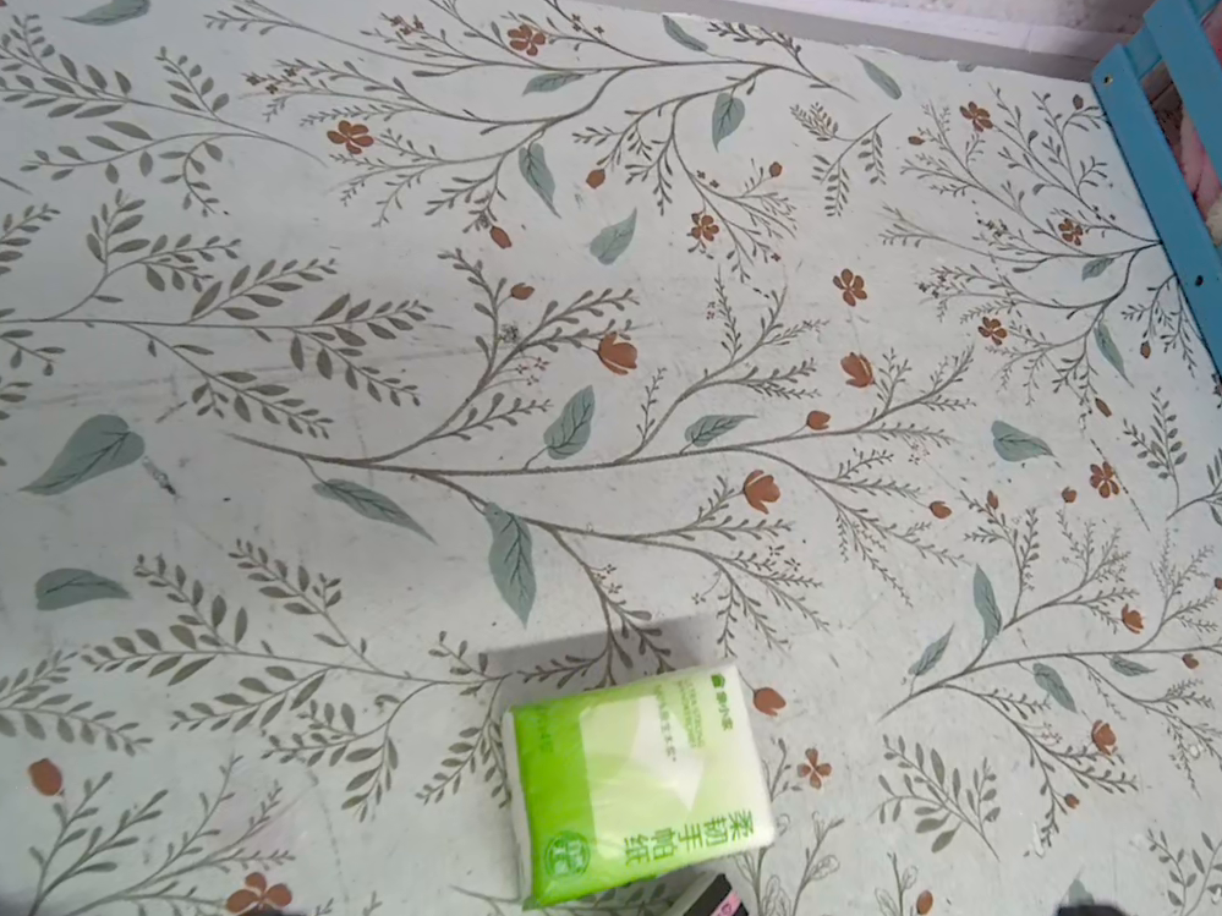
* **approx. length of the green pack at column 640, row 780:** 2.9 in.
